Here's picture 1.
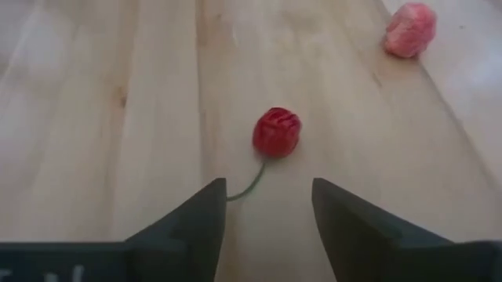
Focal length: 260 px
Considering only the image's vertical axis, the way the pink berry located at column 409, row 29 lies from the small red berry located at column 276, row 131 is up.
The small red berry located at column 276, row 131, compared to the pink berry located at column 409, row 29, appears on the left side in the image.
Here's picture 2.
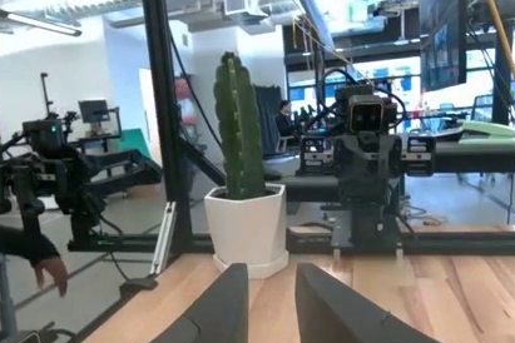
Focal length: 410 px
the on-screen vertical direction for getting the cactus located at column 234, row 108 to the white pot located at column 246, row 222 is down
